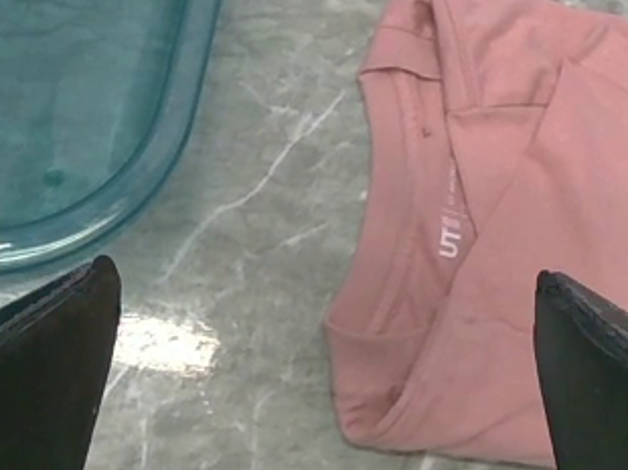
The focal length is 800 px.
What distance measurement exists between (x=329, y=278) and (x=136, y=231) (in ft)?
0.300

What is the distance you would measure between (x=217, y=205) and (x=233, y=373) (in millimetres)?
78

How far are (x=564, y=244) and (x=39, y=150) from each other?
0.256 meters

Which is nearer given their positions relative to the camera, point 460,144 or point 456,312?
point 456,312

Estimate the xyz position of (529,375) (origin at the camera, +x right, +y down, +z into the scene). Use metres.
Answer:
(0.096, 0.062, 0.350)

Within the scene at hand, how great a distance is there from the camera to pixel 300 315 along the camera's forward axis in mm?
371

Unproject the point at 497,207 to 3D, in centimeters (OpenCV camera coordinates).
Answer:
(9.2, -1.4, 39.3)

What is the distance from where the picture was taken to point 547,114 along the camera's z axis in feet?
1.328

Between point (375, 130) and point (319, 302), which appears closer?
point (319, 302)

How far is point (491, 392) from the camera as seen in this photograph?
34.3 centimetres

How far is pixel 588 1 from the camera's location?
0.446m

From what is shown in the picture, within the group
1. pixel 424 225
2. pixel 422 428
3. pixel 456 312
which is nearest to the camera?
pixel 422 428

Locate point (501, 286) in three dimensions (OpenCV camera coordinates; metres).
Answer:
(0.091, 0.025, 0.380)

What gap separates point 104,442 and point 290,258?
0.114m

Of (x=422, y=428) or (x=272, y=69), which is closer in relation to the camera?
(x=422, y=428)

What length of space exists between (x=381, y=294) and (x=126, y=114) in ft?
0.487

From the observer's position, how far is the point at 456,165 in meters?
0.399

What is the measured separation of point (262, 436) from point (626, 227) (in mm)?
210

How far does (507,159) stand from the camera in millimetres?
402

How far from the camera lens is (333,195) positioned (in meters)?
0.388

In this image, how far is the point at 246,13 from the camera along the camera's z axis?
15.97 inches

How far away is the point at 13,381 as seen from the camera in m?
0.109

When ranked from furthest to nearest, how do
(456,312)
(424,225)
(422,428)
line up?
(424,225)
(456,312)
(422,428)
